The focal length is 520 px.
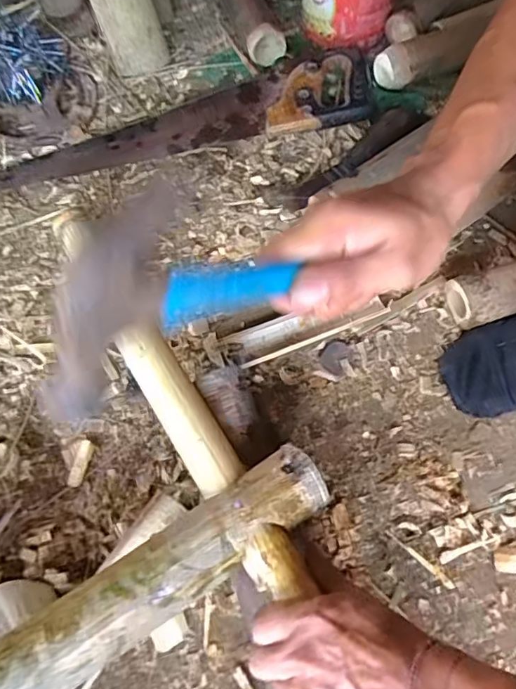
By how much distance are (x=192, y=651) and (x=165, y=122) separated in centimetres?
58.5

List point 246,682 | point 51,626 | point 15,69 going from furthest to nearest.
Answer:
point 15,69
point 246,682
point 51,626

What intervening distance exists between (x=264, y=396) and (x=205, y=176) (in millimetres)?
298

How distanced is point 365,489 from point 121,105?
1.904 feet

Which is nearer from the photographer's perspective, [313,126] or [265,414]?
[265,414]

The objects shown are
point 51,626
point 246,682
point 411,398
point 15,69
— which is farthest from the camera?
point 15,69

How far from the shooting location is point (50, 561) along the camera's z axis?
495 millimetres

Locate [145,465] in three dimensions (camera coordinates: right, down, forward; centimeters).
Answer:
(-10.6, 11.5, 52.0)

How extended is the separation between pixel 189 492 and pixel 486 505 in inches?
10.99

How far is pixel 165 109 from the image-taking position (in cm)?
69.6

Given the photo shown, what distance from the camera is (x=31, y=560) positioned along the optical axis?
1.626 ft

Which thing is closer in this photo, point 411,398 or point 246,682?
point 246,682

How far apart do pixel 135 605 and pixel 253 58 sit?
649mm

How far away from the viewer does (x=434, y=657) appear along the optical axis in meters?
0.32

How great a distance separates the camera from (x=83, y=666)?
366 millimetres

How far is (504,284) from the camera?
0.52 meters

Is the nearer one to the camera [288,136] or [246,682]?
[246,682]

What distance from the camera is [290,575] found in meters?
0.38

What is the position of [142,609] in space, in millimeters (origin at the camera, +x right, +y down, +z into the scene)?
(-76, 178, 373)

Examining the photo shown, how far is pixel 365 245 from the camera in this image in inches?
10.38

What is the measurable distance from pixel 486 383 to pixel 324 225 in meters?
0.33

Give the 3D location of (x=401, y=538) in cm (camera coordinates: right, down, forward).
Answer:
(13.4, 17.7, 48.3)

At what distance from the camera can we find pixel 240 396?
47.8 centimetres
